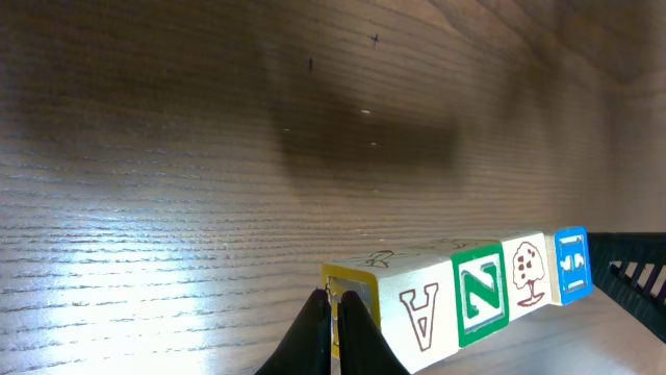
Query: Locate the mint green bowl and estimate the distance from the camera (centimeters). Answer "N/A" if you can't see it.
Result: N/A
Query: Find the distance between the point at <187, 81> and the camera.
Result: 13.0 centimeters
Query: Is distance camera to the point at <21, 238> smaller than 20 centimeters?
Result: Yes
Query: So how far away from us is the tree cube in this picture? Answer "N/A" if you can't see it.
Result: 12.5 centimeters
